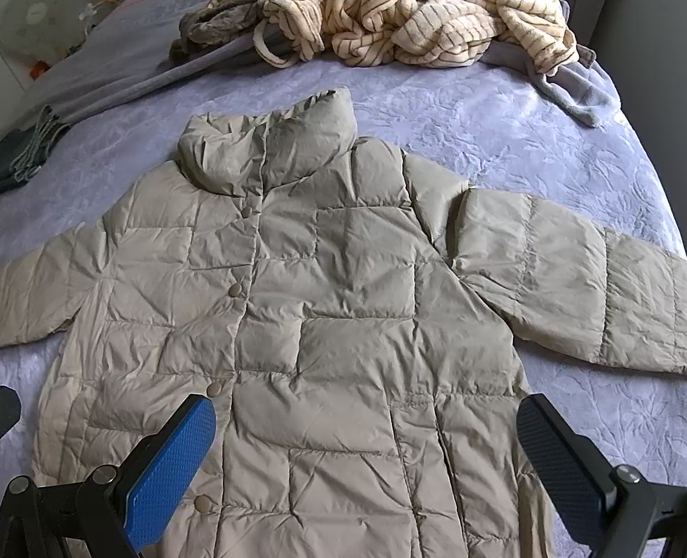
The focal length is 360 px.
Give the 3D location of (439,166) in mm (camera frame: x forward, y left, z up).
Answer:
(391, -110, 130)

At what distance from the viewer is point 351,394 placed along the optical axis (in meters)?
0.279

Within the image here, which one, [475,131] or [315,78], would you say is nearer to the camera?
[475,131]

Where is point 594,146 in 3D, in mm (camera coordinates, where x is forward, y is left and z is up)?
(396, -355, 195)

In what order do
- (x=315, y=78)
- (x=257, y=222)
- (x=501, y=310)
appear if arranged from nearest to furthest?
(x=501, y=310)
(x=257, y=222)
(x=315, y=78)

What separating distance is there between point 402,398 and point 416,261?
0.128m

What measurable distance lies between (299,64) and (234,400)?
0.588m

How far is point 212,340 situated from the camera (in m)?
0.313

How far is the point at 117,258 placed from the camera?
0.386 m

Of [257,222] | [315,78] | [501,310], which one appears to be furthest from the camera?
[315,78]

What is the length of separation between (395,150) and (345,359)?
24.6 cm

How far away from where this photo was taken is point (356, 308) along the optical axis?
31.5cm

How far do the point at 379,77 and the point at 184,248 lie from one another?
41.4 cm

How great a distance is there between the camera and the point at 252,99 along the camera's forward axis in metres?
0.531

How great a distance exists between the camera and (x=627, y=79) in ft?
2.607

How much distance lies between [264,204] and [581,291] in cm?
35.0

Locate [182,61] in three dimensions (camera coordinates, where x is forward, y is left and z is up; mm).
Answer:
(587, 339, 449)

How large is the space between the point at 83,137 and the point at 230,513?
2.516 feet

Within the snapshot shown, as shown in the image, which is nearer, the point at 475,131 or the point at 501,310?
the point at 501,310

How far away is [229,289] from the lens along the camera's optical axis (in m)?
0.352

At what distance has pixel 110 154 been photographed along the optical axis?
52.3 cm

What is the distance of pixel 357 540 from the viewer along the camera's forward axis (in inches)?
8.49

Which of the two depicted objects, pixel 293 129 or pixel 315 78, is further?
pixel 315 78
